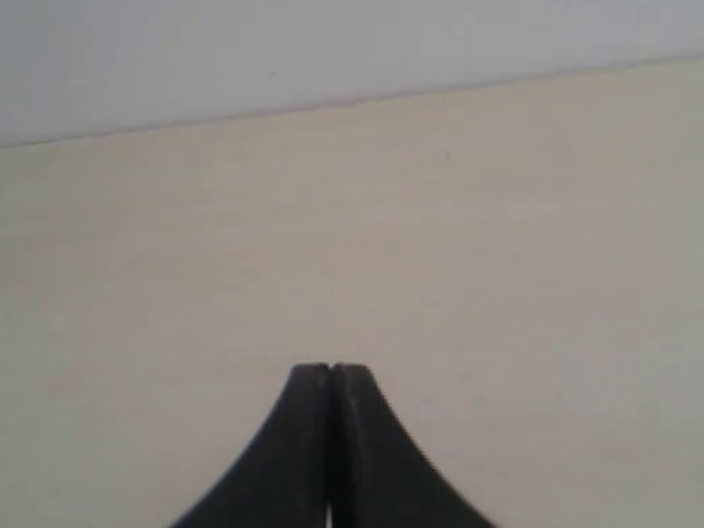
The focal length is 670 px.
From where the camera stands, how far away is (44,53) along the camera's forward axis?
0.430 meters

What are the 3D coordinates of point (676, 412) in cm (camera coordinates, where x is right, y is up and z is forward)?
(15.5, -7.1, 33.3)

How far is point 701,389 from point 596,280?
75 millimetres

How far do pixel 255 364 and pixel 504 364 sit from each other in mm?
134

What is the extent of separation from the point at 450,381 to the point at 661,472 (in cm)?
10.2

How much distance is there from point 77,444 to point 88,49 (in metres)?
0.247

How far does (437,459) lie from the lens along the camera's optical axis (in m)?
0.331

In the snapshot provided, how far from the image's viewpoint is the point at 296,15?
1.393 feet

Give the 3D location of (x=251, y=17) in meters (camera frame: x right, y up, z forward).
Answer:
(-0.064, 0.158, 0.422)

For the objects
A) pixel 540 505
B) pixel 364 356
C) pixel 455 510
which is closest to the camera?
pixel 455 510

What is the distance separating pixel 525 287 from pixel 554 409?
0.242ft

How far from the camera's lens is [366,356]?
0.368 metres

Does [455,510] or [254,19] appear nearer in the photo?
[455,510]

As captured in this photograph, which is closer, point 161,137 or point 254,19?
point 254,19

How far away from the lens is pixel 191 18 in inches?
16.48

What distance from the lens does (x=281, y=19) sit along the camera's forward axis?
1.396ft

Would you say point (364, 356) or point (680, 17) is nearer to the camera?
point (364, 356)

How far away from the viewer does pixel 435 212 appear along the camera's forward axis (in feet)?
1.391

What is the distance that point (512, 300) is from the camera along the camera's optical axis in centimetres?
38.0

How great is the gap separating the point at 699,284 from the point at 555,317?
0.079 m

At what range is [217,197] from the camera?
17.79 inches

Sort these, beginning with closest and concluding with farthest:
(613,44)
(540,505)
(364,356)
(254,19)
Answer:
1. (540,505)
2. (364,356)
3. (254,19)
4. (613,44)

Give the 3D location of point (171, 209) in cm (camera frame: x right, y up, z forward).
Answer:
(-12.2, 3.7, 45.0)
